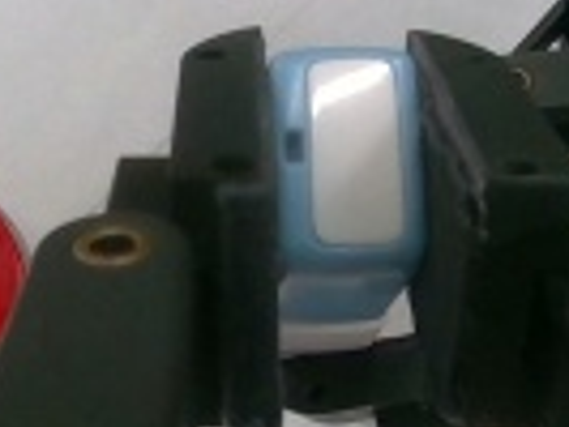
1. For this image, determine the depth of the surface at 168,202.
93 millimetres.
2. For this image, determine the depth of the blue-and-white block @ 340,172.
103 millimetres.
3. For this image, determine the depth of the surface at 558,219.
85 millimetres.
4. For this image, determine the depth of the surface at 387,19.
289 millimetres.
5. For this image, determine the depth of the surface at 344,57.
109 millimetres.
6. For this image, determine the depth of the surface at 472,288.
88 millimetres.
